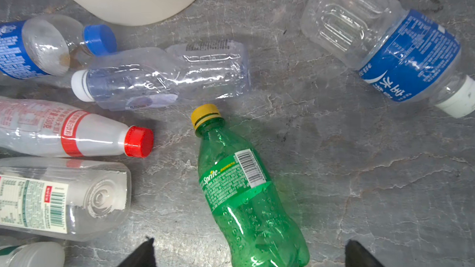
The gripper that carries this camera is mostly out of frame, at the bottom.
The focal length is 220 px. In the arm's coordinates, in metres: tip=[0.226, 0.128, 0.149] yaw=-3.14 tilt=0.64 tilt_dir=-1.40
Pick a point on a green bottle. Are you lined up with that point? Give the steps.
Green bottle: at (262, 234)
Spot straight below the gripper: (259, 214)
Offset right in the picture: about 0.002 m
Offset up in the picture: about -0.013 m
Picture right, in the arm's axes = (cos(yaw), sin(yaw)) = (cos(-3.14), sin(-3.14)) = (-1.000, -0.002)
Picture up, in the arm's axes = (-sin(yaw), cos(yaw)) = (0.002, -1.000)
Move = offset right * picture right + offset up * picture up = 0.002 * (-1.000, -0.002) + (-0.013) * (0.002, -1.000) = (-0.002, 0.013) m
Goal = tip + move = (0.226, 0.128) + (-0.002, 0.013) = (0.224, 0.141) m
Length of the move = sqrt((-0.002)^2 + 0.013^2) = 0.013 m
Lined up (within 0.02 m)? 0.013 < 0.02, so yes
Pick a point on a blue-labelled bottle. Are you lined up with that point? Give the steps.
Blue-labelled bottle: at (402, 51)
Spot straight below the gripper: (259, 214)
Offset right in the picture: about 0.115 m
Offset up in the picture: about 0.120 m
Picture right, in the arm's axes = (cos(yaw), sin(yaw)) = (cos(-3.14), sin(-3.14)) = (-1.000, -0.002)
Picture up, in the arm's axes = (-sin(yaw), cos(yaw)) = (0.002, -1.000)
Move = offset right * picture right + offset up * picture up = 0.115 * (-1.000, -0.002) + 0.120 * (0.002, -1.000) = (-0.115, -0.120) m
Goal = tip + move = (0.226, 0.128) + (-0.115, -0.120) = (0.111, 0.008) m
Length of the move = sqrt((-0.115)^2 + (-0.120)^2) = 0.166 m
Lined up (within 0.02 m)? 0.166 >= 0.02, so no
